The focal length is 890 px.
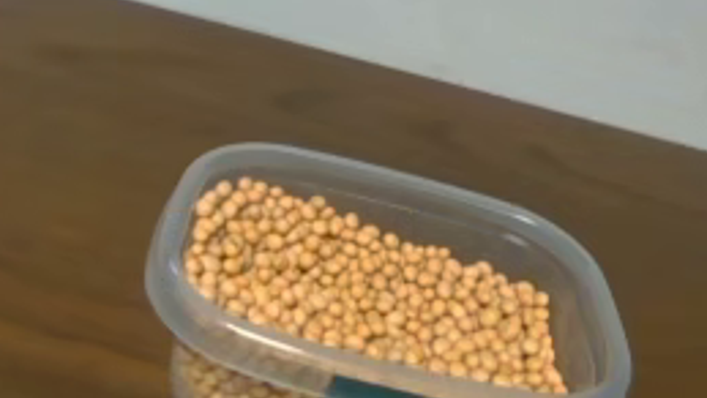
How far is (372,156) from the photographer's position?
0.51 metres

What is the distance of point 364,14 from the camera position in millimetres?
610

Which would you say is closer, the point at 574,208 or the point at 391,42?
the point at 574,208

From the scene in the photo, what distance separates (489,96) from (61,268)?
367 millimetres

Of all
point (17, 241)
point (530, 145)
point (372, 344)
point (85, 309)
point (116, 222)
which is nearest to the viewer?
point (372, 344)

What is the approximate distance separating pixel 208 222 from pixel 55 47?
0.889 feet

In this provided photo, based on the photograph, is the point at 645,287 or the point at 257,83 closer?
the point at 645,287

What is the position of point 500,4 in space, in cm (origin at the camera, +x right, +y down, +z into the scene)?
(10.1, -13.4, 60.7)

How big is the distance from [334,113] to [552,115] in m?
0.18

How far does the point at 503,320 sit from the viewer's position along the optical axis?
1.043 feet

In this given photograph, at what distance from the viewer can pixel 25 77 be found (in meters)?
0.48

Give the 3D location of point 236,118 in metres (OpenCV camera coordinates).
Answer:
(-0.067, -0.046, 0.502)

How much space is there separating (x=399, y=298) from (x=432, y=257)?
29 mm

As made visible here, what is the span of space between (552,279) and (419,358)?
7.5 cm

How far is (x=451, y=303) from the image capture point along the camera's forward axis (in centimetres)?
31.8

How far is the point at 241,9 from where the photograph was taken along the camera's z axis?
0.61 meters

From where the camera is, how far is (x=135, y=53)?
535mm

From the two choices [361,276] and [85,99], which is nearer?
[361,276]

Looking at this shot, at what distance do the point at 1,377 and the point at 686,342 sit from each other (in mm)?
320

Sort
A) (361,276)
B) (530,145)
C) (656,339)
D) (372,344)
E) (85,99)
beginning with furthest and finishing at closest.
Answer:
(530,145) → (85,99) → (656,339) → (361,276) → (372,344)

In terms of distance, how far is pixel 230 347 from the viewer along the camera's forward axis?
0.25 metres

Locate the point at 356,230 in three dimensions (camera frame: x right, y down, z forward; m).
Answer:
(0.001, 0.012, 0.338)

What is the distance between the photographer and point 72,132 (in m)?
0.44
